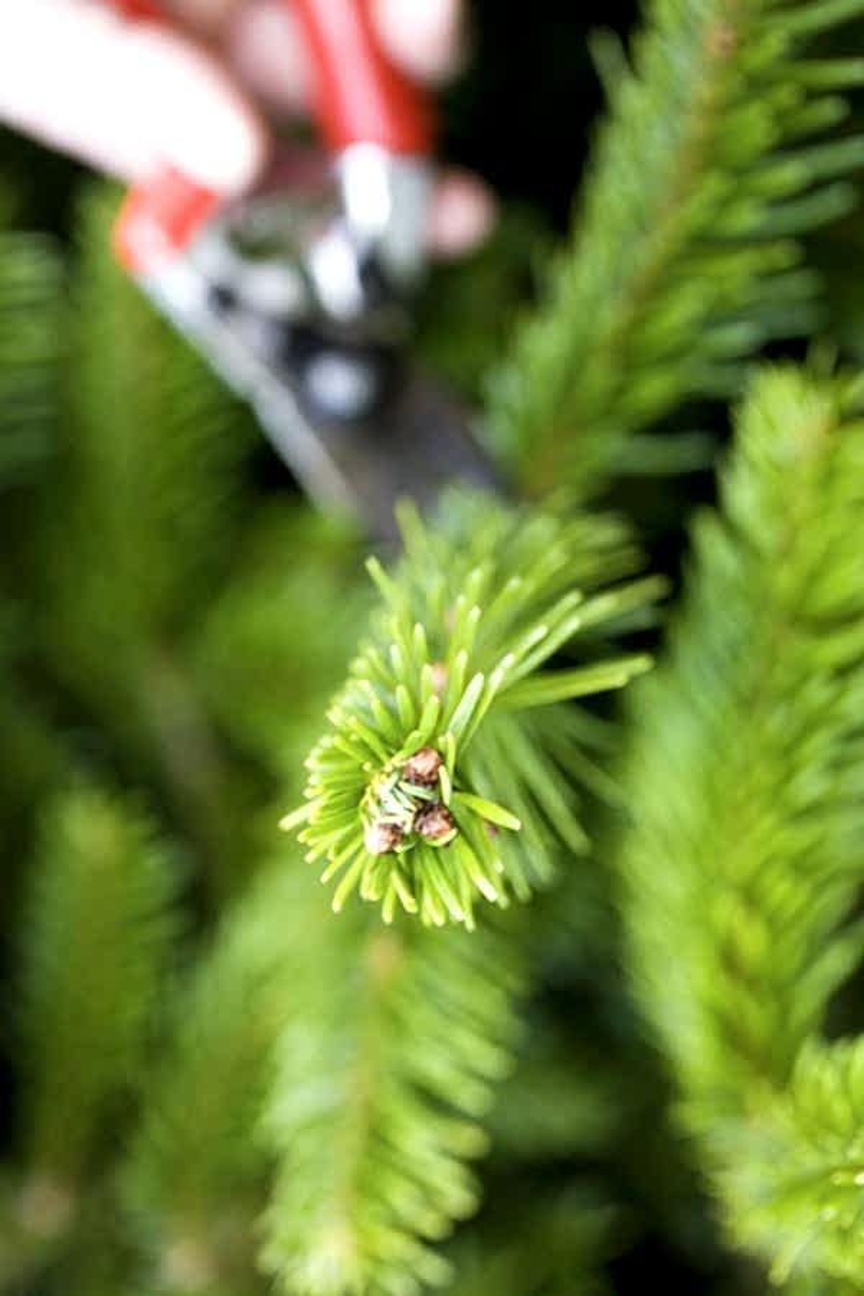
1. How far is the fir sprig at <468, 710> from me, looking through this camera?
~290 mm
